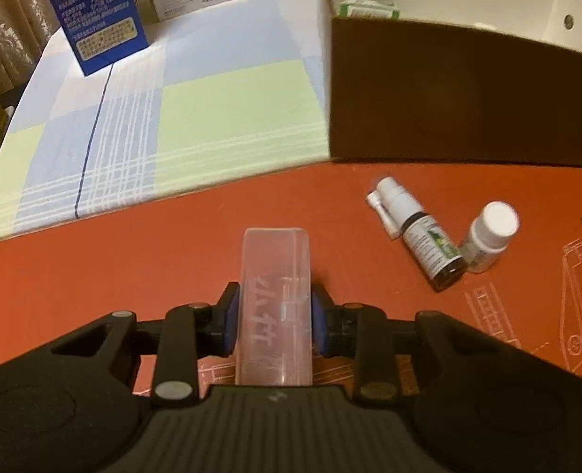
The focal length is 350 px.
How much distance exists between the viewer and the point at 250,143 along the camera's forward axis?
274 mm

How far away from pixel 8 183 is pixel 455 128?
411 millimetres

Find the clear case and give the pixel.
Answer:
(274,306)

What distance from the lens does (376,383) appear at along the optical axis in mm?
67

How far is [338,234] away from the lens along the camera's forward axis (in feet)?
0.767

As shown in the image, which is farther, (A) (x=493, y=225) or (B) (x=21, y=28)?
(B) (x=21, y=28)

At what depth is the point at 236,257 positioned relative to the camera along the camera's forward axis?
0.749ft

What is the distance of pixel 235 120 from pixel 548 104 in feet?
0.843

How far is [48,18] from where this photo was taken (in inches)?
37.50

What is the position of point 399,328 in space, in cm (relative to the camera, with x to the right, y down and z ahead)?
(3.2, 2.8, 9.8)

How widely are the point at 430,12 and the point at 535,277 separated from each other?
0.343 m

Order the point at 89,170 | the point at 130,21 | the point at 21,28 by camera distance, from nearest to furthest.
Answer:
the point at 89,170 → the point at 130,21 → the point at 21,28

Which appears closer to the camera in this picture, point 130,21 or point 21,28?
point 130,21

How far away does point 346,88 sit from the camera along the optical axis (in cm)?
20.0

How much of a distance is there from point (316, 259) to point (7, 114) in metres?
1.251

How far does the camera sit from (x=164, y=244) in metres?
0.236

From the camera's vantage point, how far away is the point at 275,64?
327 millimetres

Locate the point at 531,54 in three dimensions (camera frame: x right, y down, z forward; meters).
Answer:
(0.151, -0.107, 0.157)
